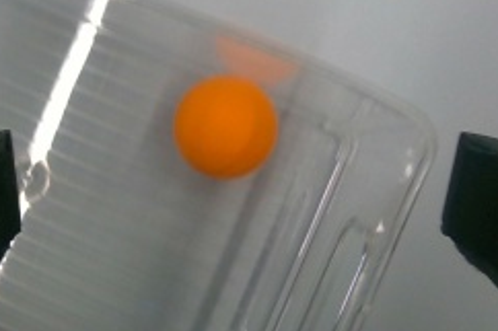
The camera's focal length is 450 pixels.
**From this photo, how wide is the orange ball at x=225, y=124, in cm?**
4 centimetres.

